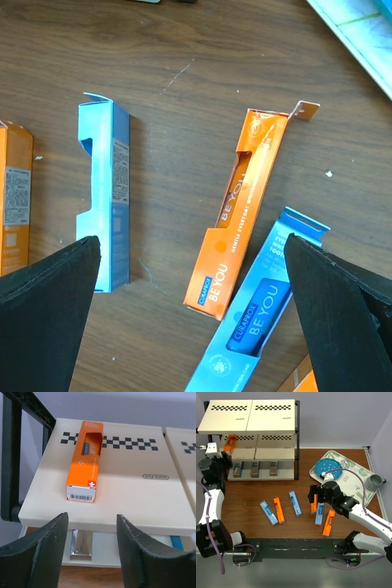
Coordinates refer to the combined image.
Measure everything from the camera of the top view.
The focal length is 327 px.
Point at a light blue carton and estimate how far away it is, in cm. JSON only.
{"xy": [105, 194], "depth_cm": 26.7}
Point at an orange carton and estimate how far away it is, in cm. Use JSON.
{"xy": [241, 211], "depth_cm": 24.0}
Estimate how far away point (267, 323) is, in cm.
24.8
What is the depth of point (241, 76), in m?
0.283
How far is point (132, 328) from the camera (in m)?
0.295
